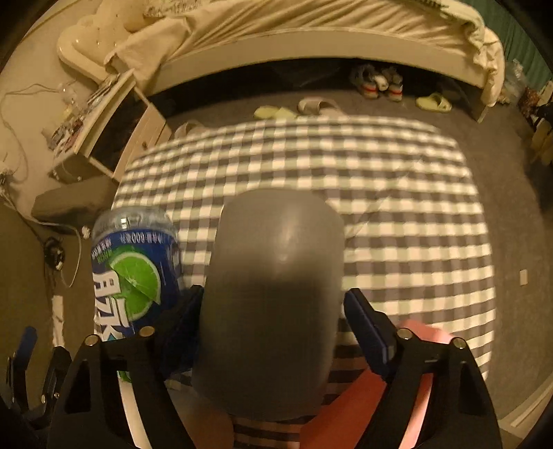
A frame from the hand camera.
Which sits in front relative to the camera, the dark grey cup at <273, 297> or pixel <449, 167>? Answer: the dark grey cup at <273, 297>
From where this photo was taken, how far away is the checked tablecloth at <397, 207>? Answer: 5.5 inches
What's the depth of pixel <144, 370> in this frame? Answer: 1.9 inches
Let me know the depth of pixel <152, 67>. Answer: 24.7 inches
Please tell me the depth of pixel <285, 198> as seen from the camera. Answer: 3.7 inches
